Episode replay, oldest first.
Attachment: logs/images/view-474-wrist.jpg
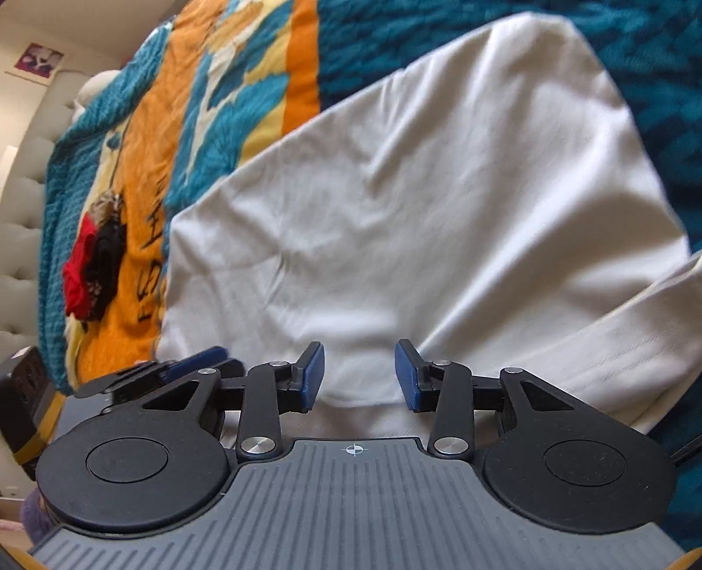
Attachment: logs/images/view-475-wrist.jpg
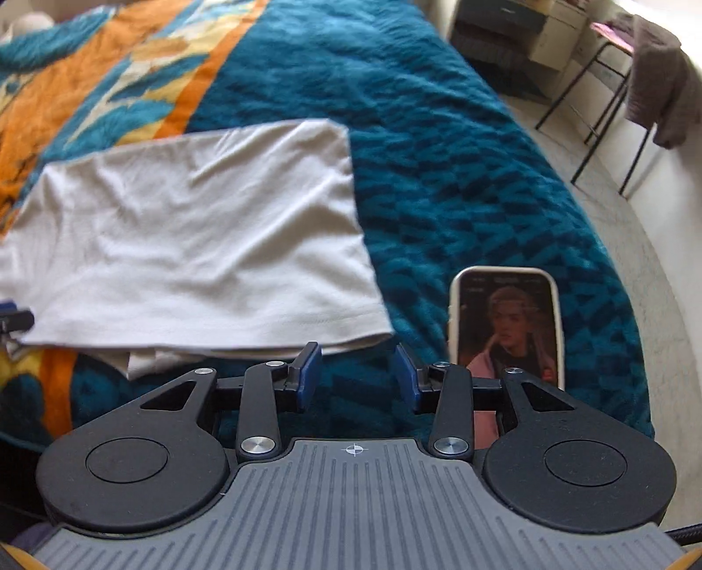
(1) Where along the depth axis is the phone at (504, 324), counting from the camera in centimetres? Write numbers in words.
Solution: twenty-one centimetres
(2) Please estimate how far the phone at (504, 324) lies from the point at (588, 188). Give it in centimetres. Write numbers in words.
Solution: one hundred sixty centimetres
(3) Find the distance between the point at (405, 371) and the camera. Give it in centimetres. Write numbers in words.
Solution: eleven centimetres
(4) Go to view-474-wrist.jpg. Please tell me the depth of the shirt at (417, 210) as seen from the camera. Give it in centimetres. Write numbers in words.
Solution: seventeen centimetres
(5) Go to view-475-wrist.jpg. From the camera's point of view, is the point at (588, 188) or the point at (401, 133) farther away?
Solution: the point at (588, 188)
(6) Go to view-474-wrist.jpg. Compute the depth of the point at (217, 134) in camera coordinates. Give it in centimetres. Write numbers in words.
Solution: thirty-six centimetres
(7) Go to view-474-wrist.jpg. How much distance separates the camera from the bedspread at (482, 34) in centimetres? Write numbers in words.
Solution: fifteen centimetres
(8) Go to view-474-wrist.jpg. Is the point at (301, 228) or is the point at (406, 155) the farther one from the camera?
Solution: the point at (301, 228)
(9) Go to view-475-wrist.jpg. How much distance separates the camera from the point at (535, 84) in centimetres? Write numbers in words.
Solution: one hundred eighty-one centimetres
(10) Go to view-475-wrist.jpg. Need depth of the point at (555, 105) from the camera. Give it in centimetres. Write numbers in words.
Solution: one hundred thirty-two centimetres
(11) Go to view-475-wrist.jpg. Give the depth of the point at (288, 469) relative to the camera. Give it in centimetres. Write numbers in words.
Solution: five centimetres
